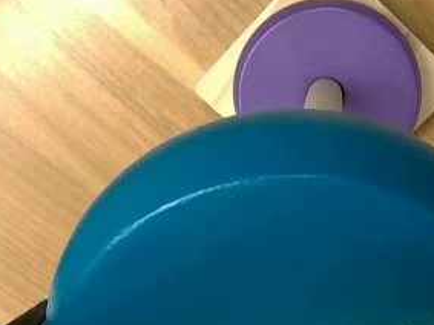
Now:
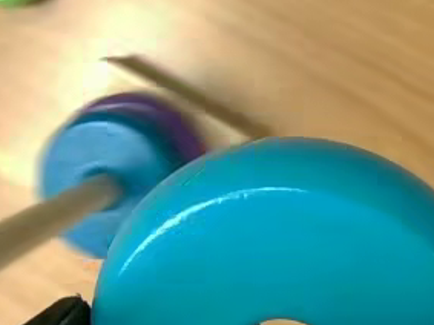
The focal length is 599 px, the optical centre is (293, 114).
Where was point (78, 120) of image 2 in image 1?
[315, 22]
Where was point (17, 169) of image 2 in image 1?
[157, 43]
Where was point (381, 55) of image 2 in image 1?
out of view
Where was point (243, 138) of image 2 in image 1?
out of view
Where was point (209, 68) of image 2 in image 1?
out of view
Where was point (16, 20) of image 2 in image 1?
out of view
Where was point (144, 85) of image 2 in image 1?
out of view
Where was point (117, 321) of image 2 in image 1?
on the gripper
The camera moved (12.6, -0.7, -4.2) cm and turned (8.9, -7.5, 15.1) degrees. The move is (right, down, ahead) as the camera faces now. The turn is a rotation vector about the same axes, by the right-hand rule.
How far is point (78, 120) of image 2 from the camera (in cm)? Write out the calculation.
In image 1: (315, 22)
Lens distortion: small
Corrected for the turn = (315, 22) rotated by (-8.9, 7.5, -15.1) degrees = (380, 101)
Parallax in x = 380 − 78 = 302 px
Pixels from centre = 380 − 293 = 87 px
Depth = (focal length × move right − pixels from centre × move ahead) / parallax = (599 × 12.6 − 87 × (-4.2)) / 302 = (7547.4 − (-365.4)) / 302 = 7912.8 / 302 = 26.2 cm
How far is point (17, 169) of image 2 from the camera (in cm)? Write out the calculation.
In image 1: (157, 43)
Lens distortion: small
Corrected for the turn = (157, 43) rotated by (-8.9, 7.5, -15.1) degrees = (236, 163)
Parallax in x = 236 − 17 = 219 px
Pixels from centre = 236 − 293 = -57 px
Depth = (focal length × move right − pixels from centre × move ahead) / parallax = (599 × 12.6 − (-57) × (-4.2)) / 219 = (7547.4 − 239.4) / 219 = 7308 / 219 = 33.4 cm
